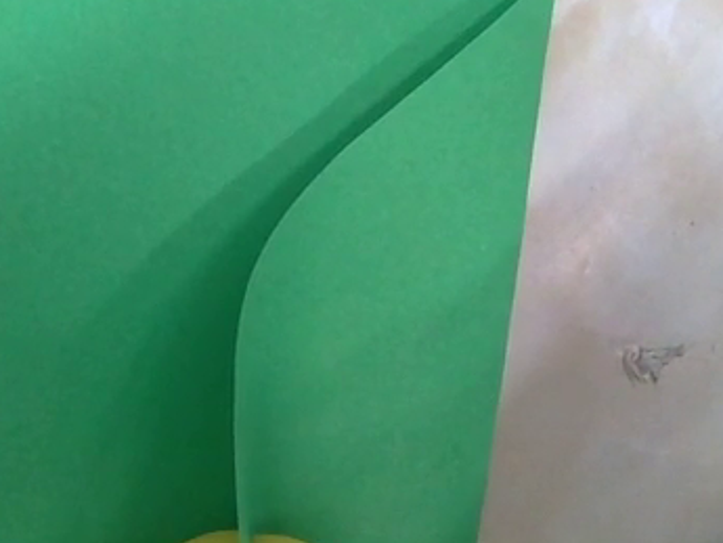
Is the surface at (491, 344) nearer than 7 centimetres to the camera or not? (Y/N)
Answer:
N
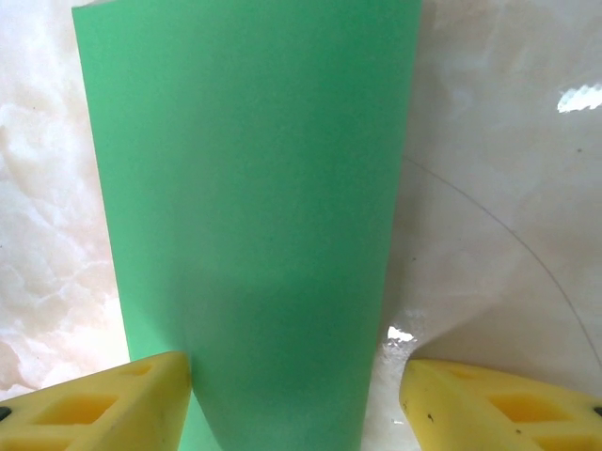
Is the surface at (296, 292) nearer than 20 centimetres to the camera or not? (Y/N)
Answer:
Y
